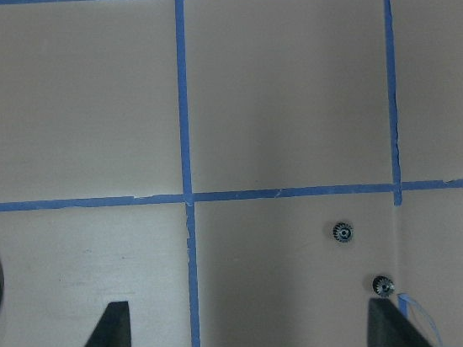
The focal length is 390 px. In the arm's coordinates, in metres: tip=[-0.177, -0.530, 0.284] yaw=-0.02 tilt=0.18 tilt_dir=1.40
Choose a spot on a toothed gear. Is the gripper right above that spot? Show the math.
Toothed gear: pixel (383, 285)
Where the gripper would land: (222, 235)
Error right in the picture ≈ 0.182 m
Error up in the picture ≈ -0.059 m
Picture right, in the arm's axes = (cos(yaw), sin(yaw)) = (cos(-0.02), sin(-0.02)) = (1.000, -0.020)
Picture up, in the arm's axes = (-sin(yaw), cos(yaw)) = (0.020, 1.000)
Move = error right · picture right + error up · picture up = 0.182 · (1.000, -0.020) + (-0.059) · (0.020, 1.000) = (0.181, -0.063) m
Goal = tip + move = (-0.177, -0.530) + (0.181, -0.063) = (0.004, -0.593) m
Distance to move = √(0.181² + (-0.063)²) = 0.192 m
Lined up (within 0.02 m)? 0.192 ≥ 0.02, so no
